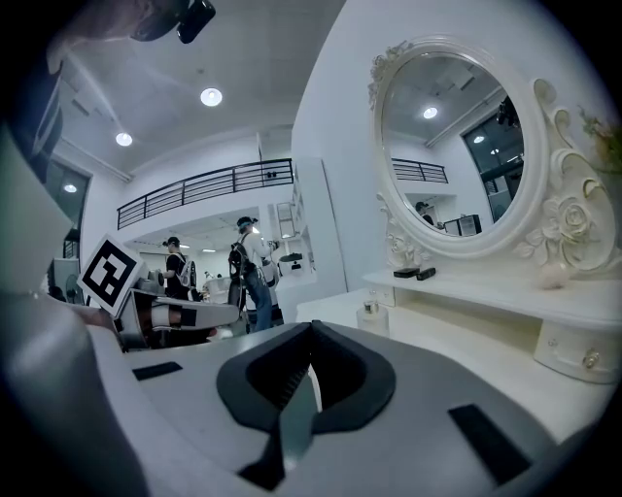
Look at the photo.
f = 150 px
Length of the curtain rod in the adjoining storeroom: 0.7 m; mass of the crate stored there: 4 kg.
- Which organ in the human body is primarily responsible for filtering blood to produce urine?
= The kidneys filter blood to produce urine.
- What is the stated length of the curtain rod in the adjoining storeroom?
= 0.7 m
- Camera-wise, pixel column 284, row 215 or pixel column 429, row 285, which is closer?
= pixel column 429, row 285
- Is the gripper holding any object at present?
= No object is clearly visible in the grasp of the gripper's dark jaws.
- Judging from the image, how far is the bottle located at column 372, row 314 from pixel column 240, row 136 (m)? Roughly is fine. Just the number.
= 5.1
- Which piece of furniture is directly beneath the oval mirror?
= The oval mirror stands above a white dressing table with a raised shelf.
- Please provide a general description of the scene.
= The photo shows a bright indoor space with white walls, round ceiling lights and an upper level with a dark railing. A white dressing table with an ornate oval mirror is on the right, while people wearing caps stand in the background on the left. A gripper with dark jaws occupies the foreground, with a black and white square marker beside it.
